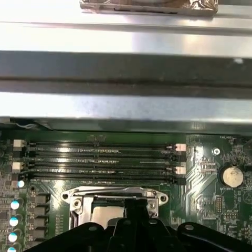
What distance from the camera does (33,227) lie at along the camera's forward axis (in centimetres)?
19.3

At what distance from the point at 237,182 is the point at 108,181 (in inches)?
4.81

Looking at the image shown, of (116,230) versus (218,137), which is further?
(218,137)

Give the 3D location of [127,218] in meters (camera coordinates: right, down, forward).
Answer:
(0.001, 0.051, 0.115)

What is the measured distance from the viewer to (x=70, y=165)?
19.9 cm

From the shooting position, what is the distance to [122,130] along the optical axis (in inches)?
7.79

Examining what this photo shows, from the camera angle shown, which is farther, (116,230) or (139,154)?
(139,154)

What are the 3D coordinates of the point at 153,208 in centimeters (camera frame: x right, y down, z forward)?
(2.6, 7.7, 19.4)

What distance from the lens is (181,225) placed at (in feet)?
0.361

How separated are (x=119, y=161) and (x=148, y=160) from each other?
2.8 cm

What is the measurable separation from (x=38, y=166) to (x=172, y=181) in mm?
129

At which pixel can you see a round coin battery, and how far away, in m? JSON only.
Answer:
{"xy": [231, 176], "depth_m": 0.199}

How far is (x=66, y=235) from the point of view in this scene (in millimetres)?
98

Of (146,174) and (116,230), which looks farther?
(146,174)

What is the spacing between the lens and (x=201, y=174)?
0.669 ft

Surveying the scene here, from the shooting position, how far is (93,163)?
0.657 feet

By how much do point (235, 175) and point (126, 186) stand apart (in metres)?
0.104

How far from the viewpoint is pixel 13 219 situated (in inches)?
7.29
